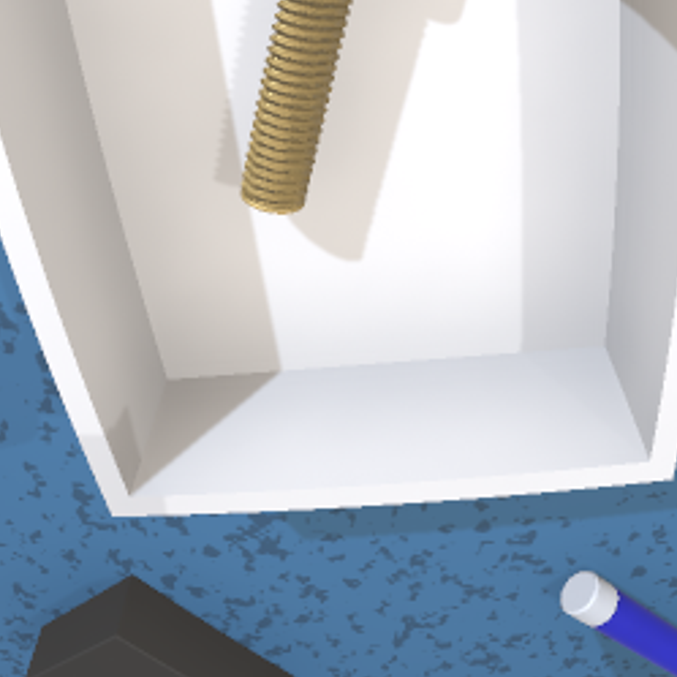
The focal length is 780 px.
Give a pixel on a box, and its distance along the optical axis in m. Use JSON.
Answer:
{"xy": [150, 670], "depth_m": 0.276}

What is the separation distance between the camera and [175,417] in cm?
21.4

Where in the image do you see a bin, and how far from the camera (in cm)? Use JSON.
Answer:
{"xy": [471, 55], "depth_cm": 17.3}

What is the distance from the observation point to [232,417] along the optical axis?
21.1cm

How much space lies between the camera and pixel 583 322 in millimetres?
213

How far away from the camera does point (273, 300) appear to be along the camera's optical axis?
21.3 centimetres

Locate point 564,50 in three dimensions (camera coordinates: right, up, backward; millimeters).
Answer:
(53, 68, -170)

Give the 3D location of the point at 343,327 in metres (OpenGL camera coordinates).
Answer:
(0.002, 0.003, -0.217)

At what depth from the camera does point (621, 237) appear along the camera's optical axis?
0.623 ft

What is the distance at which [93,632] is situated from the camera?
0.910 feet

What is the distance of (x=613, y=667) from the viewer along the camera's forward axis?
0.321 m

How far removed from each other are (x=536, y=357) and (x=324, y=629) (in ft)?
0.512

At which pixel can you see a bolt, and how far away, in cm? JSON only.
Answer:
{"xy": [316, 1], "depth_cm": 15.0}

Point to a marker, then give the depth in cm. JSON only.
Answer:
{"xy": [651, 637], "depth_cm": 27.9}

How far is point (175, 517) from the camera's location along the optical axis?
0.882ft
